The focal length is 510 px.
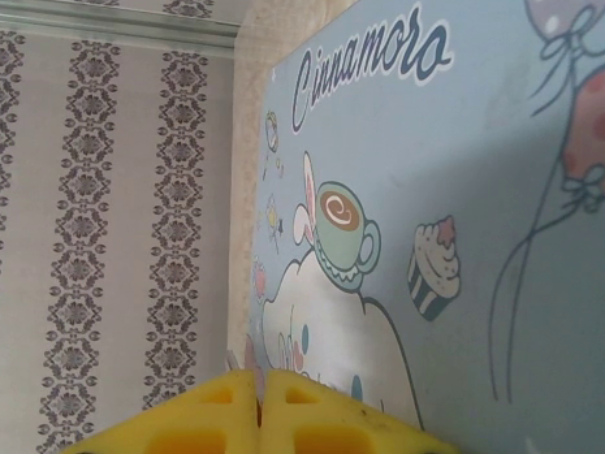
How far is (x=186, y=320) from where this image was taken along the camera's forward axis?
0.72m

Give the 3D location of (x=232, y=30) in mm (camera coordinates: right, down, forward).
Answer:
(-108, -303, 769)

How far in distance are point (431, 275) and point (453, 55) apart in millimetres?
34

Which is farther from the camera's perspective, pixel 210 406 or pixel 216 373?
pixel 216 373

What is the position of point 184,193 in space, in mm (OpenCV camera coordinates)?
(-175, -50, 744)

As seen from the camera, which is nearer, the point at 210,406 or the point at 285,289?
the point at 210,406

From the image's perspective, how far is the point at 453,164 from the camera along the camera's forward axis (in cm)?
7.8

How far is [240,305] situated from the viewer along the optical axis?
1.992 ft

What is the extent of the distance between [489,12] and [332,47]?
0.192 feet

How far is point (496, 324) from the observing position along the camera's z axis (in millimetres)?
68

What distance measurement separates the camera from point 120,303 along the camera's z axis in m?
0.70

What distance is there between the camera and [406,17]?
9.2 cm

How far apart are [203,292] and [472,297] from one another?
0.69 meters

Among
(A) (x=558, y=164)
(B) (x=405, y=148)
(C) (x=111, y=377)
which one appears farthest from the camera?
(C) (x=111, y=377)

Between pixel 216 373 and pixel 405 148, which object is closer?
pixel 405 148

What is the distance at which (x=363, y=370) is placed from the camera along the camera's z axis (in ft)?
0.34

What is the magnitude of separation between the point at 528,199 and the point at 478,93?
0.060ft

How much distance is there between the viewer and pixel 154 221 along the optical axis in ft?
2.38

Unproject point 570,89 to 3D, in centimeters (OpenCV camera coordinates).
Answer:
(2.9, -1.5, 5.8)

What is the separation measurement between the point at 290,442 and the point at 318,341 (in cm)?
5.9

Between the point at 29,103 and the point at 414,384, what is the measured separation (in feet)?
2.48

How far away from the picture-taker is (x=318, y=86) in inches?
5.23

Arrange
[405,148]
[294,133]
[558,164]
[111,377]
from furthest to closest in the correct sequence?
[111,377], [294,133], [405,148], [558,164]
